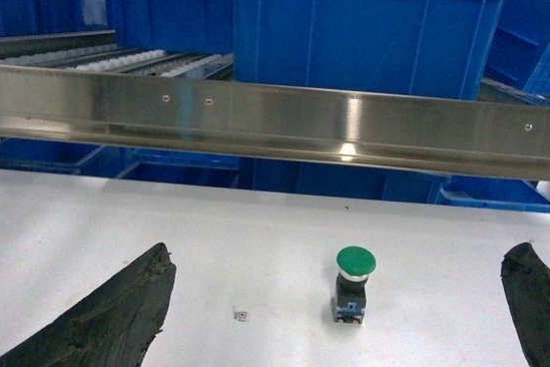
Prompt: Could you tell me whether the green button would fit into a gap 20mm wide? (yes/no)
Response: No

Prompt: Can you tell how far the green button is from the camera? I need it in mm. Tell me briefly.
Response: It's roughly 390mm from the lens.

